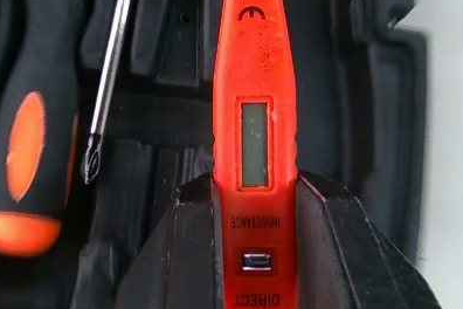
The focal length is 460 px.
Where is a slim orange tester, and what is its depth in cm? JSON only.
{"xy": [255, 134], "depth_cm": 9.1}
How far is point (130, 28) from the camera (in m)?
0.146
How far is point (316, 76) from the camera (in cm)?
15.9
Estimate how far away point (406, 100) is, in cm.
13.8
